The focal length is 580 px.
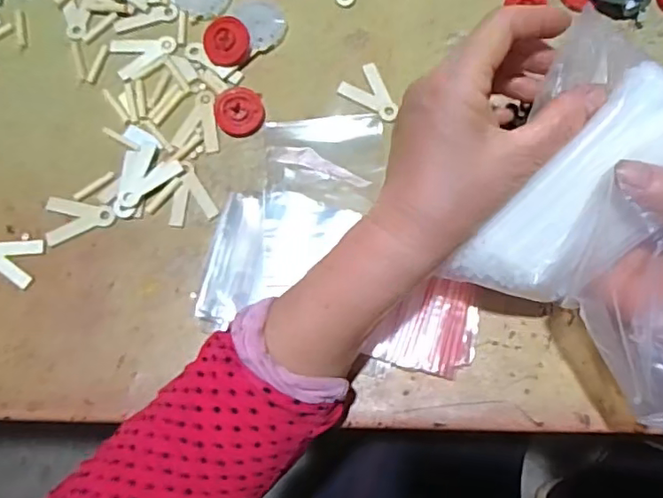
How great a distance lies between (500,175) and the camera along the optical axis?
28.4 centimetres

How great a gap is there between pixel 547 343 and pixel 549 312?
19 millimetres

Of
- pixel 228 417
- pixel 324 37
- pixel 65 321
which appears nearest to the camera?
pixel 228 417

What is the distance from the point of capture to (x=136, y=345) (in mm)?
378

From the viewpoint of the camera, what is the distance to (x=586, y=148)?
0.925 ft

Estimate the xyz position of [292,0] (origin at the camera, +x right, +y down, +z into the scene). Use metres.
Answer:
(-0.025, -0.177, 0.434)

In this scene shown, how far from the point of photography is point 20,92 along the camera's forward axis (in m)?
0.429

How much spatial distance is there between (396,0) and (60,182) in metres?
0.264

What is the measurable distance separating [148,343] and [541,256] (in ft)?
0.803

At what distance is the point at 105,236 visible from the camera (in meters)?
0.397

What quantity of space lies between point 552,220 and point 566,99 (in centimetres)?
5.9

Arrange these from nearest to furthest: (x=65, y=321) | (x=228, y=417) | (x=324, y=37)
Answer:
(x=228, y=417) → (x=65, y=321) → (x=324, y=37)

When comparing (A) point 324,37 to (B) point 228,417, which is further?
(A) point 324,37

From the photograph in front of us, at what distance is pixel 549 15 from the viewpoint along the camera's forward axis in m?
0.294

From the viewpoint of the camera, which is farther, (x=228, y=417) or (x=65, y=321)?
(x=65, y=321)

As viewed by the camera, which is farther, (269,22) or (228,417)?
(269,22)

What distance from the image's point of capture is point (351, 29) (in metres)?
0.425

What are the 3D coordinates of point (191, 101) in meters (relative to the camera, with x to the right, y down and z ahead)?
(-0.093, -0.099, 0.417)

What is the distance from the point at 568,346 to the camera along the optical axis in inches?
13.86

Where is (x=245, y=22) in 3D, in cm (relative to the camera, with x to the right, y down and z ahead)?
(-5.6, -15.3, 41.6)

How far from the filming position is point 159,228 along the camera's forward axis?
15.54 inches

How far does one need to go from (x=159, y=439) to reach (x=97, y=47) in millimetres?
280

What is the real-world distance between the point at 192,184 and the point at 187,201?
0.50 inches
